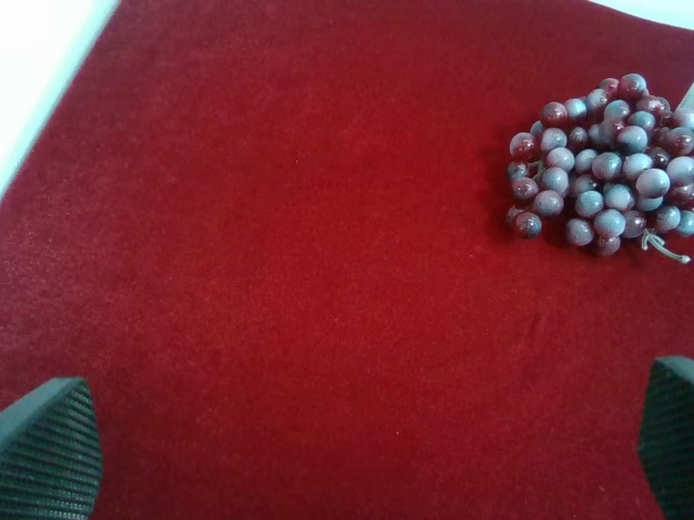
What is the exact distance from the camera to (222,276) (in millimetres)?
413

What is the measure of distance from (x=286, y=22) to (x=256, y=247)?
0.739ft

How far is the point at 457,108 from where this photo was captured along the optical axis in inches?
20.10

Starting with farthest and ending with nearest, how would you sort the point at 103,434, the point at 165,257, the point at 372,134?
the point at 372,134 > the point at 165,257 > the point at 103,434

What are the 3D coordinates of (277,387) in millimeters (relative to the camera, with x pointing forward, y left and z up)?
(377, 42, -72)

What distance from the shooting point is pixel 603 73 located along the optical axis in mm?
547

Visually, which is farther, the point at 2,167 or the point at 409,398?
the point at 2,167

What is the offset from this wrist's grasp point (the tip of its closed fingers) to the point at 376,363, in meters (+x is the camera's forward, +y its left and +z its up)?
(0.270, -0.012, -0.032)

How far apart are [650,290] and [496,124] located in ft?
0.54

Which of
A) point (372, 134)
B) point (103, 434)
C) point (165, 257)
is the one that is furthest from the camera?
point (372, 134)

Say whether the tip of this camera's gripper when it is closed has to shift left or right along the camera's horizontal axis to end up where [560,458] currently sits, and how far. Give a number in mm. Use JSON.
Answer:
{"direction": "right", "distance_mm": 112}

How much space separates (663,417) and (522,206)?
34.4 cm

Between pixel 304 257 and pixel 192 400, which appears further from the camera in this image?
pixel 304 257

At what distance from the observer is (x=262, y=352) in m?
0.39

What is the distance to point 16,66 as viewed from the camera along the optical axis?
0.49 m

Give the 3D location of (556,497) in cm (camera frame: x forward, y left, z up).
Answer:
(35.7, -11.0, -12.6)

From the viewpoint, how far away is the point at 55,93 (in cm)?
48.5

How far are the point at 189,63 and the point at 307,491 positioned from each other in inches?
13.22

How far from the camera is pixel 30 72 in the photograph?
49.3 cm

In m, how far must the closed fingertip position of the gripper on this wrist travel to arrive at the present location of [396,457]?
0.25

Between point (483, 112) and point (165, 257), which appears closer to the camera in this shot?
point (165, 257)

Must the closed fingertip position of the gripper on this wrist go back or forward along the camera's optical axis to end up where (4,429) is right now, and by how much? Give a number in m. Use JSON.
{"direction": "back", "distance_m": 0.024}

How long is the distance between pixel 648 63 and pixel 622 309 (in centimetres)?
25.0

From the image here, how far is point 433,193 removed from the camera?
463mm

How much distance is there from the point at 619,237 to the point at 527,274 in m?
0.06

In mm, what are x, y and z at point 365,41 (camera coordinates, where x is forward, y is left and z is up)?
(545, -13, 181)

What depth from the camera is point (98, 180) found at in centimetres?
44.6
